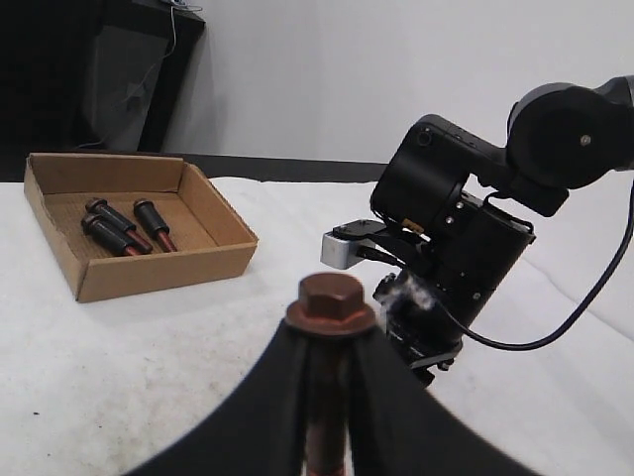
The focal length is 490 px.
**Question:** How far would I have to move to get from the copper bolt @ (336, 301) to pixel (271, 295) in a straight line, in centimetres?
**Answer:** Approx. 38.0 cm.

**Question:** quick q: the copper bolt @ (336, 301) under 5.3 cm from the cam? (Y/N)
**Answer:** N.

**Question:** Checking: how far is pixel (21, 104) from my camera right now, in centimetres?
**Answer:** Approx. 136.2 cm.

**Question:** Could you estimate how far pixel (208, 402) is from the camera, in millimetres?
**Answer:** Approx. 341 mm.

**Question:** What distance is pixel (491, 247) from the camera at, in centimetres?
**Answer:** Approx. 32.7 cm.

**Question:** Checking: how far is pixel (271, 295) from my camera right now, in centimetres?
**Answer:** Approx. 47.0 cm.

